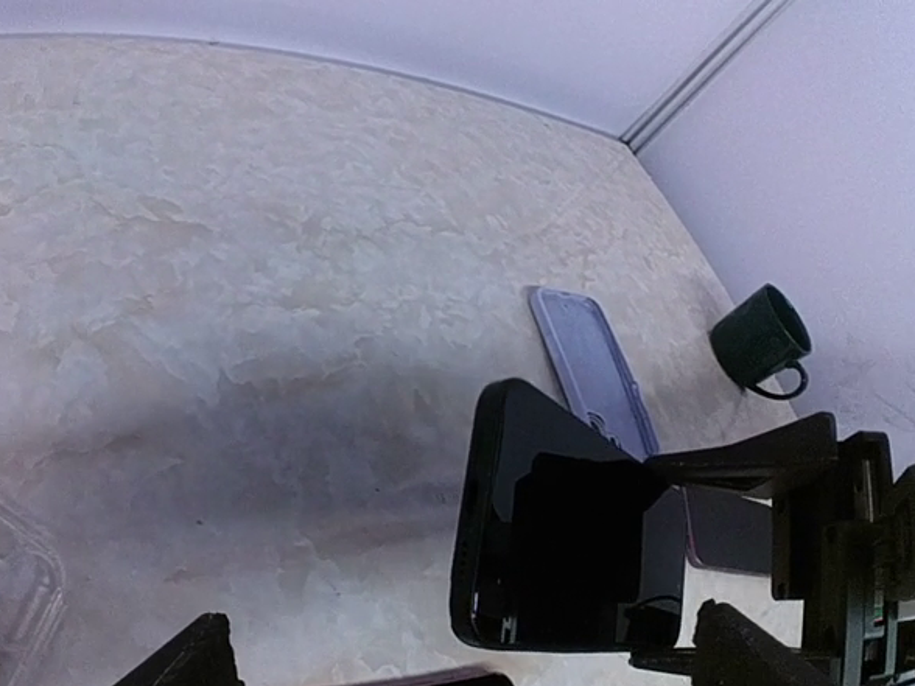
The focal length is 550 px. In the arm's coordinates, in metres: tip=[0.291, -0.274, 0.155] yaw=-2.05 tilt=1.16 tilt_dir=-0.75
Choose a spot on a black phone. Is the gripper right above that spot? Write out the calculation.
Black phone: at (568, 559)
Where the gripper would land: (276, 677)
Gap right in the image ≈ 0.049 m
Gap up in the image ≈ 0.030 m
Image right, in the arm's axes = (cos(yaw), sin(yaw)) = (cos(-2.05), sin(-2.05)) = (-0.461, -0.887)
Image up, in the arm's axes = (-sin(yaw), cos(yaw)) = (0.887, -0.461)
Move = gap right × image right + gap up × image up = 0.049 × (-0.461, -0.887) + 0.030 × (0.887, -0.461) = (0.004, -0.057) m
New position = tip + move = (0.291, -0.274) + (0.004, -0.057) = (0.295, -0.331) m
Distance to move = √(0.004² + (-0.057)²) = 0.057 m
Lined up (within 0.02 m)? 0.057 ≥ 0.02, so no
